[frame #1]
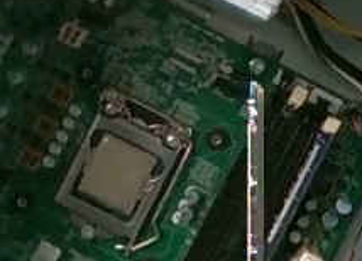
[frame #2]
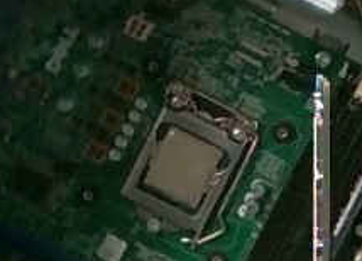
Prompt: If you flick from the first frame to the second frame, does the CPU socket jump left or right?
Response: Right.

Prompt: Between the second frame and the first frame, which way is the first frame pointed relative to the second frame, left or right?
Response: Right.

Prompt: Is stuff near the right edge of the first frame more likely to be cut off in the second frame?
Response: Yes.

